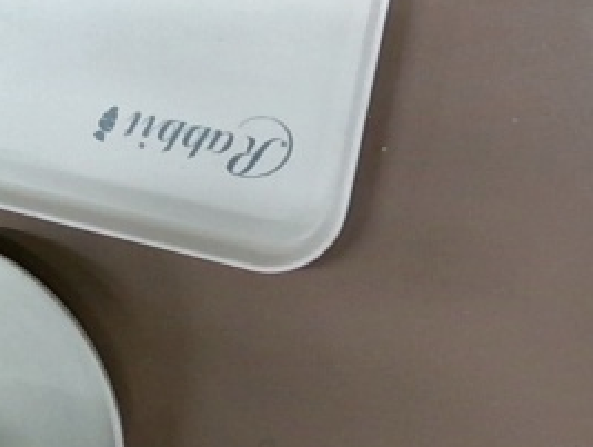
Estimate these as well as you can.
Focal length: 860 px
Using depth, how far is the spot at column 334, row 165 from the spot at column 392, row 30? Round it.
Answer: Just about 6 centimetres.
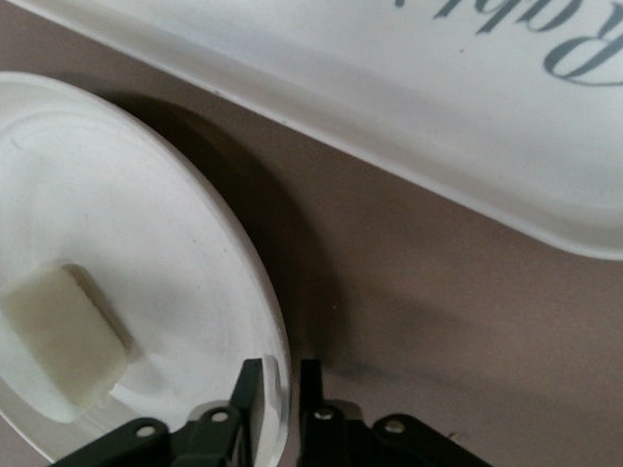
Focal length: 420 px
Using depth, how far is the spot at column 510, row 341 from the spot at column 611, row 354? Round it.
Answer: Just about 3 centimetres.
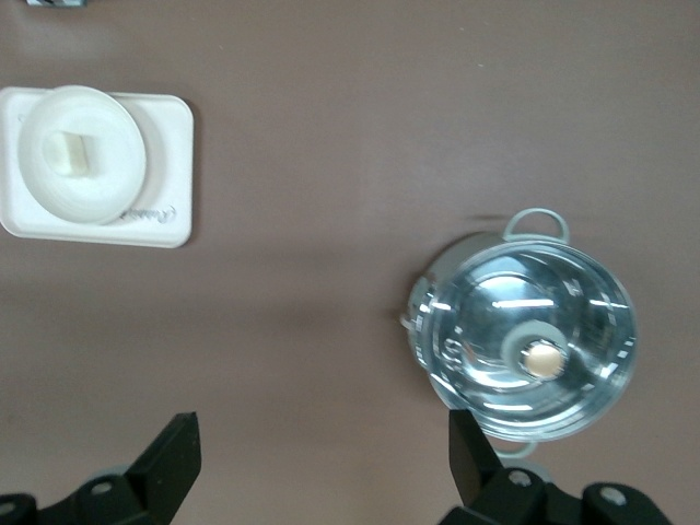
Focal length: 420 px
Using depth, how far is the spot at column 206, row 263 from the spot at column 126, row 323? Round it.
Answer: Just about 17 centimetres.
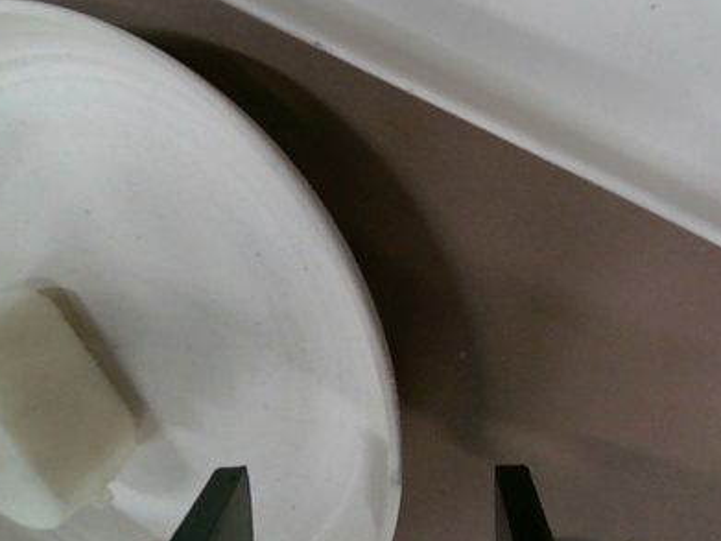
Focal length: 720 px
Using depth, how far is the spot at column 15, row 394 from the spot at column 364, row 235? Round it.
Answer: Just about 11 centimetres.
